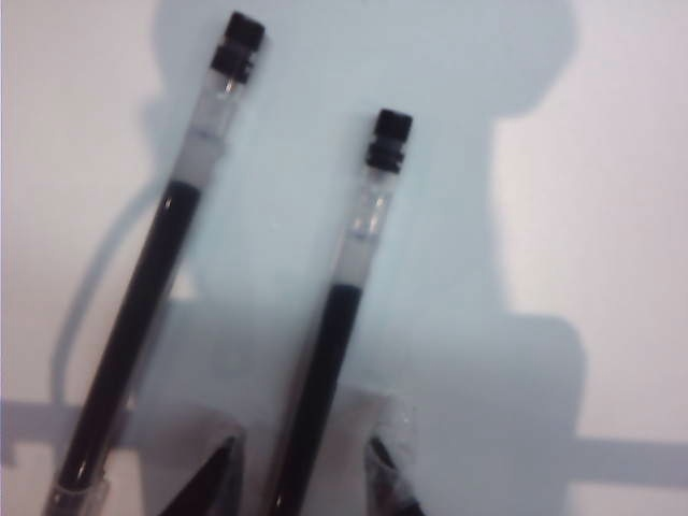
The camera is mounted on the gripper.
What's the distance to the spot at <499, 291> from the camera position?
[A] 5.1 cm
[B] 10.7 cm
B
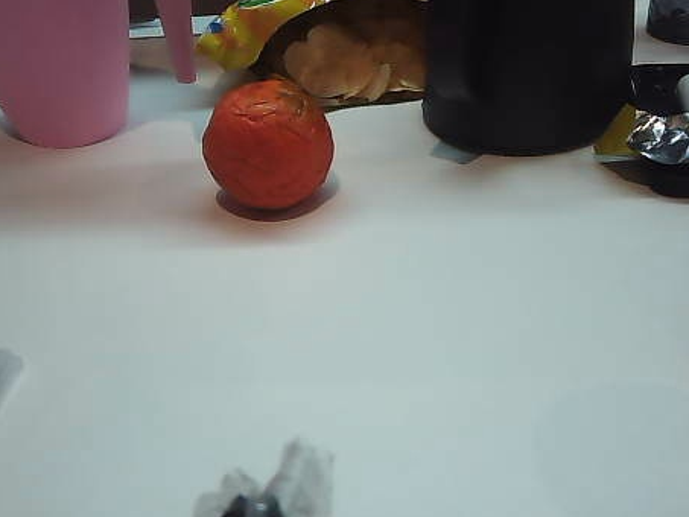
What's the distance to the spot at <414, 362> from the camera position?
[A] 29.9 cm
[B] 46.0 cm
A
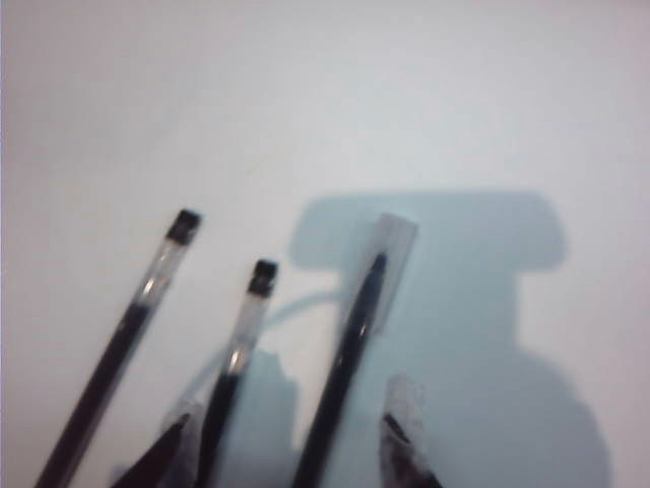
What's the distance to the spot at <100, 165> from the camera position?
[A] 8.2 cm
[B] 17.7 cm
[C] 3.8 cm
B
